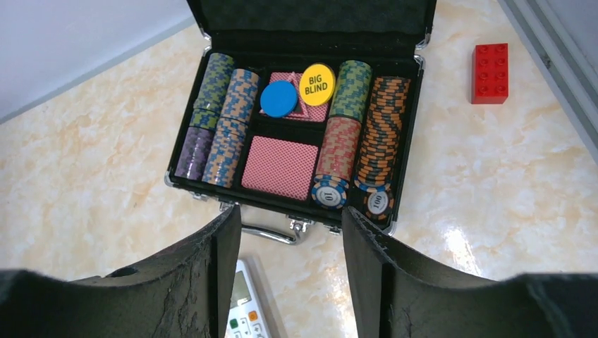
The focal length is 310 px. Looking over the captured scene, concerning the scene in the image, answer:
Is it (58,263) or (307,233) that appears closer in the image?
(307,233)

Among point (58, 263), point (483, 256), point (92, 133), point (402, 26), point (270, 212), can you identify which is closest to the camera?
point (483, 256)

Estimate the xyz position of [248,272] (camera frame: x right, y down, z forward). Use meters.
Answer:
(-0.062, 0.123, 0.370)

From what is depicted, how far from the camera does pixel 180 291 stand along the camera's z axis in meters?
0.07

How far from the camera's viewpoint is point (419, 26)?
1.081 ft

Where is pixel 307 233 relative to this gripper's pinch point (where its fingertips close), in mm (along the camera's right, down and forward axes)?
(14, 56, 223)

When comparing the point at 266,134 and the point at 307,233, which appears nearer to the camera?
the point at 307,233

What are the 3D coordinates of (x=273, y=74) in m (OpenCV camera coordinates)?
(-0.034, -0.130, 0.413)

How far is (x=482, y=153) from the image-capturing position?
33.4 centimetres

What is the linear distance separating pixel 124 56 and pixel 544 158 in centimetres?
64.5

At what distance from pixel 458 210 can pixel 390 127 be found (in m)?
0.12

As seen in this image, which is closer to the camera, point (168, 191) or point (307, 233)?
point (307, 233)

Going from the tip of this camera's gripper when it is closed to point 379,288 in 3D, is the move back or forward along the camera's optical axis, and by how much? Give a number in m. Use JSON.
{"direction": "back", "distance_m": 0.065}

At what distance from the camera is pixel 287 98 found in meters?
0.39

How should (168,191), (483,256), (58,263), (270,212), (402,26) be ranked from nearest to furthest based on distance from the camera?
(483,256)
(402,26)
(270,212)
(168,191)
(58,263)

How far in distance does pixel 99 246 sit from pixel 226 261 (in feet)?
1.48

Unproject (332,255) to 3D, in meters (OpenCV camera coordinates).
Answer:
(0.039, 0.100, 0.358)

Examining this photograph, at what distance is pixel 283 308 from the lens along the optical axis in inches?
14.23

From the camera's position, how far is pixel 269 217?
15.28 inches

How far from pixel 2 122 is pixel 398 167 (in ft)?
2.48

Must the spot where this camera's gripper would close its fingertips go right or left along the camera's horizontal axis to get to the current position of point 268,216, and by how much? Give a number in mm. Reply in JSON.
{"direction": "left", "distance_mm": 35}

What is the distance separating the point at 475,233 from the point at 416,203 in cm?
6.6

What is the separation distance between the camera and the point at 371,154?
329 millimetres

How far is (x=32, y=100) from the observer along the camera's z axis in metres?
0.59

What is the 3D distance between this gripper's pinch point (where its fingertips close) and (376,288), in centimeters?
6.8

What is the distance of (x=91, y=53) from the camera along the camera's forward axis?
21.25 inches

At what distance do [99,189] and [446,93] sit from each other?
52.7 centimetres
